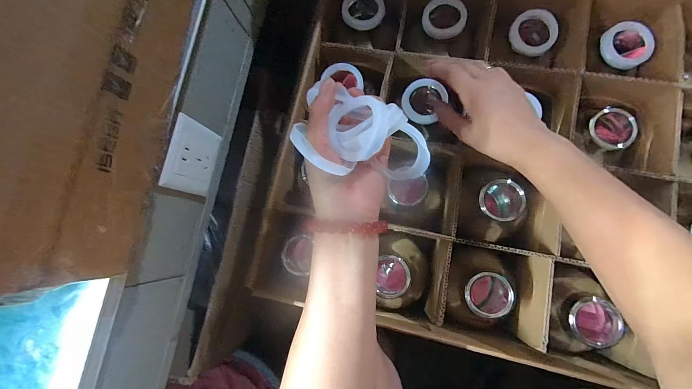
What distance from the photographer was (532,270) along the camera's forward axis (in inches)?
14.89

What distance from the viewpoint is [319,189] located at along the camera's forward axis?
0.254 metres

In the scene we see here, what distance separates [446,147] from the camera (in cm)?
38.7

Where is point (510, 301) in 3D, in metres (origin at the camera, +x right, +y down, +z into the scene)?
(0.188, 0.122, 0.346)

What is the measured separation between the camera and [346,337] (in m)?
0.256

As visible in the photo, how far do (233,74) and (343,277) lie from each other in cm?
33.1

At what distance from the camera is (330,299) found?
0.257 meters

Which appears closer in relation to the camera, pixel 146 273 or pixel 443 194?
pixel 146 273

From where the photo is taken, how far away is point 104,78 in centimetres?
20.7

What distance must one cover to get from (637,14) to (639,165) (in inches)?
7.77

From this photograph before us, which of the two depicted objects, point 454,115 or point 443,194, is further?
point 443,194

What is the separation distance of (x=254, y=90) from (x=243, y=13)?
0.116m

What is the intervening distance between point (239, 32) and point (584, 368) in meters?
0.584

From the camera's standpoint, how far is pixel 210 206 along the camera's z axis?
0.425 metres

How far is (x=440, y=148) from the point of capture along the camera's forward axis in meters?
0.390

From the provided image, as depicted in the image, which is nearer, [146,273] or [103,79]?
[103,79]

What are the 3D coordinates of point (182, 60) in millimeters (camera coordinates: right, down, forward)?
(-154, -126, 284)

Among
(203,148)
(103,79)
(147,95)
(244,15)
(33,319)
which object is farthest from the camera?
(244,15)

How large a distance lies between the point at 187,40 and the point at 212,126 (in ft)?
0.413

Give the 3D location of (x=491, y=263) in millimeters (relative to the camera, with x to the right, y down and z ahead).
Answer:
(186, 89, 387)

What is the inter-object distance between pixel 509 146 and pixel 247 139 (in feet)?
1.285

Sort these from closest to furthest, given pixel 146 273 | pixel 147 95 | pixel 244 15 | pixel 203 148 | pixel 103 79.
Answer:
1. pixel 103 79
2. pixel 147 95
3. pixel 146 273
4. pixel 203 148
5. pixel 244 15

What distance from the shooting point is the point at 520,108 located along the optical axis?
30.1 cm
